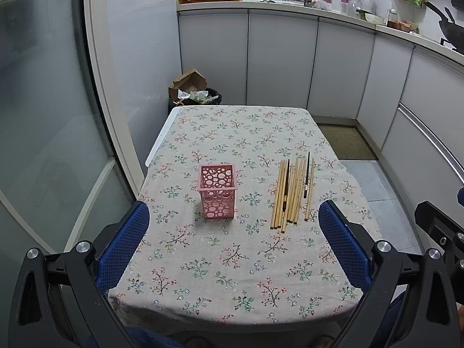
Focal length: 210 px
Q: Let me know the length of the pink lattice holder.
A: 12.0cm.
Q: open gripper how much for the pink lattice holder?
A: 6.9cm.
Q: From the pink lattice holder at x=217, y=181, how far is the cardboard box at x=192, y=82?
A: 80.6cm.
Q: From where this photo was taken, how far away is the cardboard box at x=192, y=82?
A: 111.9cm.
